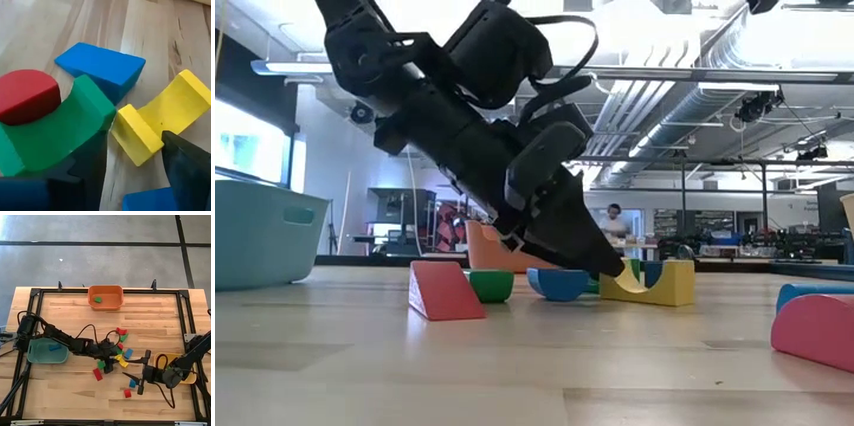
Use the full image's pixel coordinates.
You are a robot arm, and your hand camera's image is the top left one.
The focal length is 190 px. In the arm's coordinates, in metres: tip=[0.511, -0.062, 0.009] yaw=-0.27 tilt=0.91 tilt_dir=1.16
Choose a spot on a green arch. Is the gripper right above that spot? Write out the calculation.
Green arch: pixel (47, 132)
Going straight down, the gripper lands at: (136, 140)
Gap right in the image ≈ -0.051 m
Gap up in the image ≈ 0.003 m
Image right, in the arm's axes = (cos(yaw), sin(yaw)) = (cos(-0.27), sin(-0.27)) = (0.964, -0.267)
Image up, in the arm's axes = (-sin(yaw), cos(yaw)) = (0.267, 0.964)
Move = gap right * image right + gap up * image up = -0.051 * (0.964, -0.267) + 0.003 * (0.267, 0.964) = (-0.048, 0.017) m
Goal = tip + move = (0.511, -0.062) + (-0.048, 0.017) = (0.463, -0.045) m
Length of the move = sqrt((-0.048)^2 + 0.017^2) = 0.051 m
Lined up (within 0.02 m)? 0.051 >= 0.02, so no
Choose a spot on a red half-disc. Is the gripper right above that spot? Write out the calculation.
Red half-disc: pixel (21, 102)
Going straight down, the gripper lands at: (136, 140)
Gap right in the image ≈ -0.062 m
Gap up in the image ≈ 0.010 m
Image right, in the arm's axes = (cos(yaw), sin(yaw)) = (cos(-0.27), sin(-0.27)) = (0.964, -0.267)
Image up, in the arm's axes = (-sin(yaw), cos(yaw)) = (0.267, 0.964)
Move = gap right * image right + gap up * image up = -0.062 * (0.964, -0.267) + 0.010 * (0.267, 0.964) = (-0.057, 0.026) m
Goal = tip + move = (0.511, -0.062) + (-0.057, 0.026) = (0.454, -0.036) m
Length of the move = sqrt((-0.057)^2 + 0.026^2) = 0.063 m
Lined up (within 0.02 m)? 0.063 >= 0.02, so no
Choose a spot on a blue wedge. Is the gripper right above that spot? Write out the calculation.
Blue wedge: pixel (103, 64)
Going straight down, the gripper lands at: (136, 140)
Gap right in the image ≈ -0.021 m
Gap up in the image ≈ 0.051 m
Image right, in the arm's axes = (cos(yaw), sin(yaw)) = (cos(-0.27), sin(-0.27)) = (0.964, -0.267)
Image up, in the arm's axes = (-sin(yaw), cos(yaw)) = (0.267, 0.964)
Move = gap right * image right + gap up * image up = -0.021 * (0.964, -0.267) + 0.051 * (0.267, 0.964) = (-0.007, 0.055) m
Goal = tip + move = (0.511, -0.062) + (-0.007, 0.055) = (0.504, -0.007) m
Length of the move = sqrt((-0.007)^2 + 0.055^2) = 0.055 m
Lined up (within 0.02 m)? 0.055 >= 0.02, so no
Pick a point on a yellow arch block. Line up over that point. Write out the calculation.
Yellow arch block: pixel (165, 114)
Going straight down, the gripper lands at: (136, 140)
Gap right in the image ≈ 0.018 m
Gap up in the image ≈ 0.015 m
Image right, in the arm's axes = (cos(yaw), sin(yaw)) = (cos(-0.27), sin(-0.27)) = (0.964, -0.267)
Image up, in the arm's axes = (-sin(yaw), cos(yaw)) = (0.267, 0.964)
Move = gap right * image right + gap up * image up = 0.018 * (0.964, -0.267) + 0.015 * (0.267, 0.964) = (0.021, 0.010) m
Goal = tip + move = (0.511, -0.062) + (0.021, 0.010) = (0.532, -0.052) m
Length of the move = sqrt(0.021^2 + 0.010^2) = 0.023 m
Already lined up (within 0.02 m)? 0.023 >= 0.02, so no
